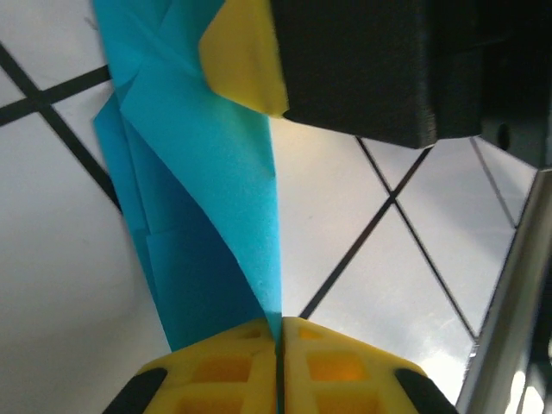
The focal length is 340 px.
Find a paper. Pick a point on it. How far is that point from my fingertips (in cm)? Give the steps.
Where the fingertips would meet: pixel (279, 333), depth: about 9.4 cm
Paper: pixel (188, 153), depth: about 10.2 cm
Ahead = object depth - fingertip depth = 10.2 - 9.4 = 0.8 cm
Right of the fingertips: about -2.7 cm
Down from the fingertips: about -5.1 cm
Total distance = sqrt(ahead^2 + right^2 + down^2) = sqrt(0.8^2 + (-2.7)^2 + (-5.1)^2) = 5.8 cm
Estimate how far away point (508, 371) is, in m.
0.204
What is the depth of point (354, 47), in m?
0.073
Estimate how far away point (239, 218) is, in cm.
10.6
